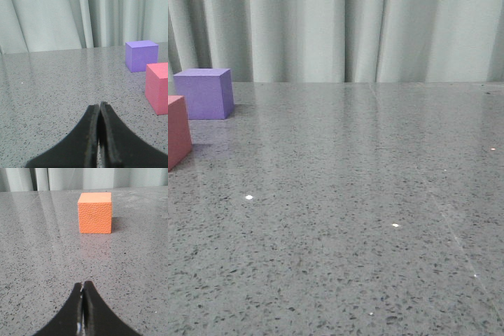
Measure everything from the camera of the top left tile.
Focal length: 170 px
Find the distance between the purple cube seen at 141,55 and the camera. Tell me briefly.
The camera is separated from the purple cube seen at 141,55 by 15.2 in.
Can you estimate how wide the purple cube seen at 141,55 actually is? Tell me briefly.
The width of the purple cube seen at 141,55 is 3.1 in.
